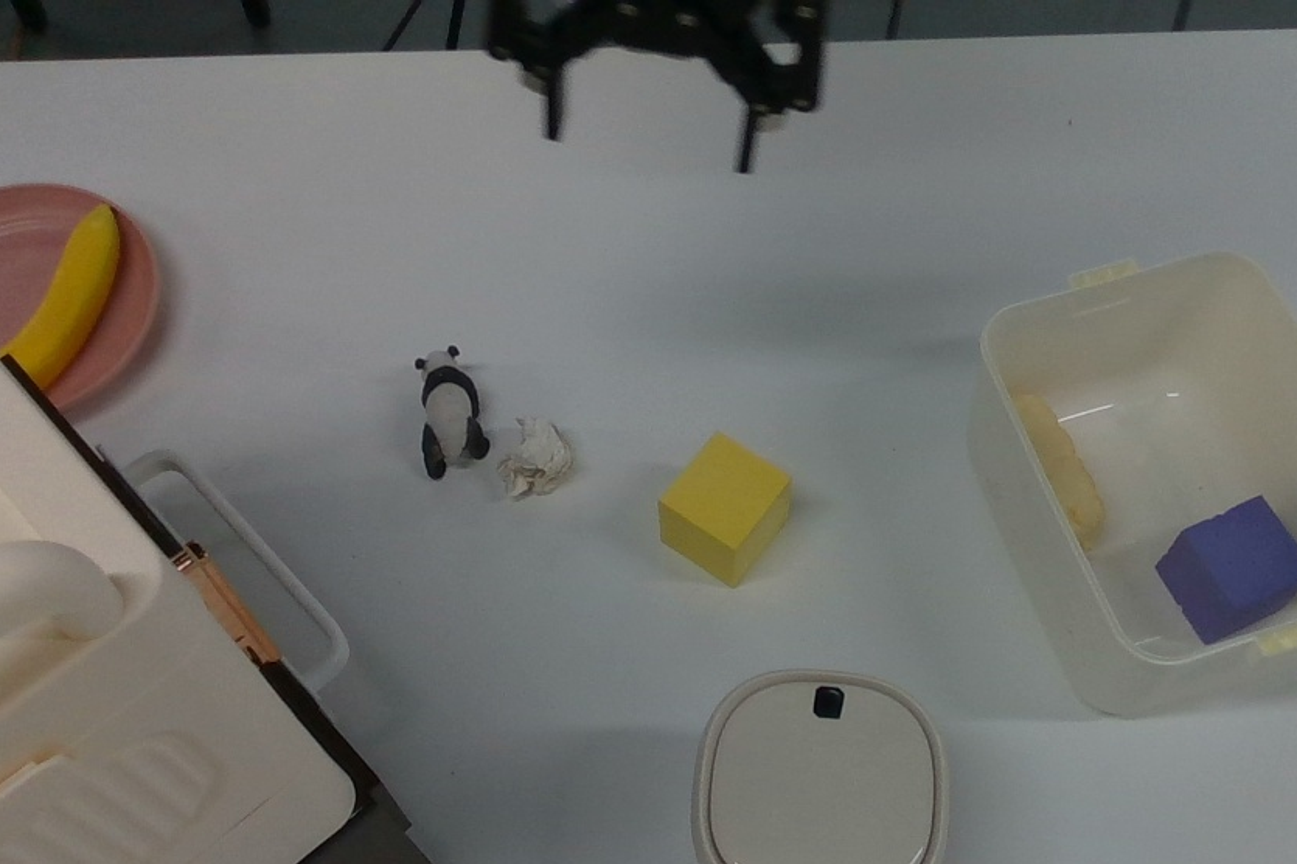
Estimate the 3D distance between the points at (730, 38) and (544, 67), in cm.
8.4
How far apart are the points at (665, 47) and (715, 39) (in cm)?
2.6
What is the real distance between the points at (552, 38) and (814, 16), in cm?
11.7
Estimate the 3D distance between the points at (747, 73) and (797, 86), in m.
0.023
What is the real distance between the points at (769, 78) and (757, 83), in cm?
1.5
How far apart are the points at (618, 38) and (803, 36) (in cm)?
8.1
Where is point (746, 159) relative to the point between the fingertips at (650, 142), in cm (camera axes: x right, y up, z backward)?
4.6, -1.2, 1.2
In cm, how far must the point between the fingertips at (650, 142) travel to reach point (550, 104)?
5.2
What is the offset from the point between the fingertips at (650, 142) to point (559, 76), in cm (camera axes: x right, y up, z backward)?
-3.9, 2.0, 3.1
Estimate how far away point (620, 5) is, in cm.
57.8
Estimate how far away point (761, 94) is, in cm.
61.8
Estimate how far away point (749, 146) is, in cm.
64.7
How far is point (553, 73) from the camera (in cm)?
62.1
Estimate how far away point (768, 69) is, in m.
0.630
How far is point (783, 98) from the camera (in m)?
0.625
